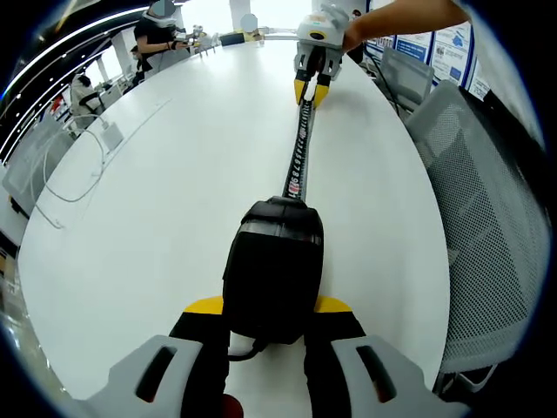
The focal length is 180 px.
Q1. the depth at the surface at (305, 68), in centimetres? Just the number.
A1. 25.3

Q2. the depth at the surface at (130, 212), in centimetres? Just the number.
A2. 19.9

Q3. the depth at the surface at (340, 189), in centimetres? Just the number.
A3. 20.6

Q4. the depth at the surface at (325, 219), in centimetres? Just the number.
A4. 18.6

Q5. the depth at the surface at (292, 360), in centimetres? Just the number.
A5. 11.1

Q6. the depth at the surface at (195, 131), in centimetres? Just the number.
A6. 28.2

